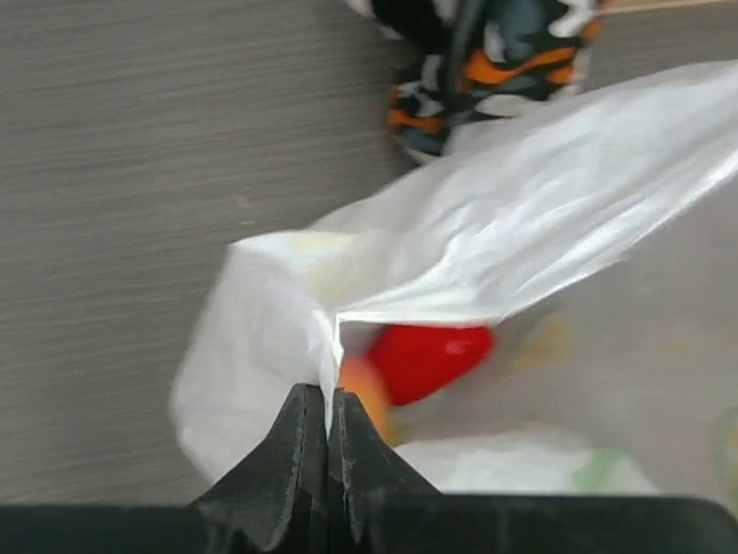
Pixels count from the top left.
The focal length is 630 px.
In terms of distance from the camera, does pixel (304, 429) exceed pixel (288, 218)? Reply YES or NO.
NO
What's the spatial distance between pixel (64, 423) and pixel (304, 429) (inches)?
15.5 in
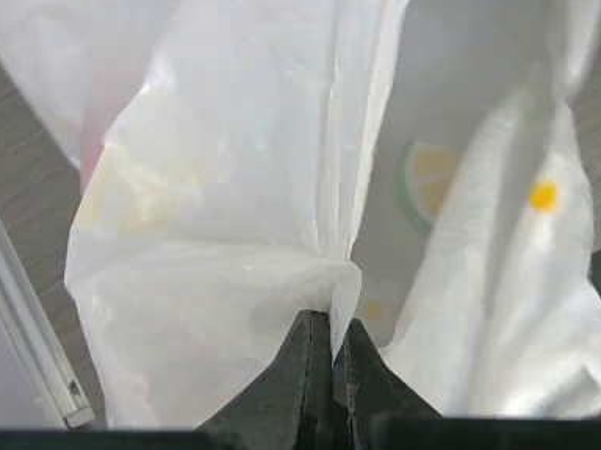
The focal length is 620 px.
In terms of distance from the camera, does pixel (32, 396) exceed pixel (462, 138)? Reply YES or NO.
YES
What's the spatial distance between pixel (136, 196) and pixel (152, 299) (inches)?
1.3 in
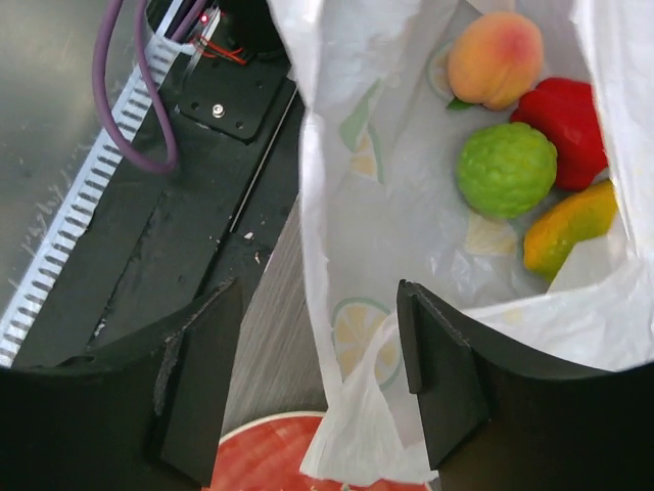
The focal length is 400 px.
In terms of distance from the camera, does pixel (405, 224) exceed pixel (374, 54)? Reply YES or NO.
YES
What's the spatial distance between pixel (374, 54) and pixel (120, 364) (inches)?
7.0 in
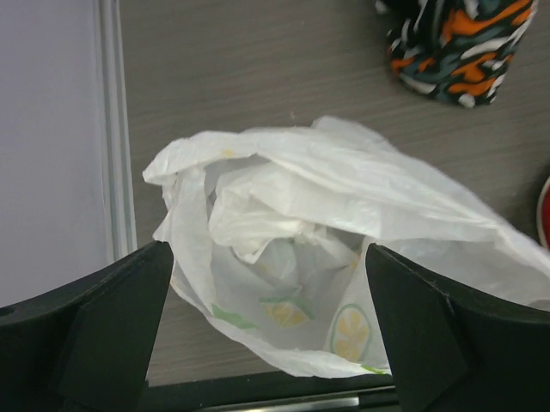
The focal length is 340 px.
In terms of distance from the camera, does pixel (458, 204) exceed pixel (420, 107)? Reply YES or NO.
NO
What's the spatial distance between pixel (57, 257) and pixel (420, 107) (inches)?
20.3 in
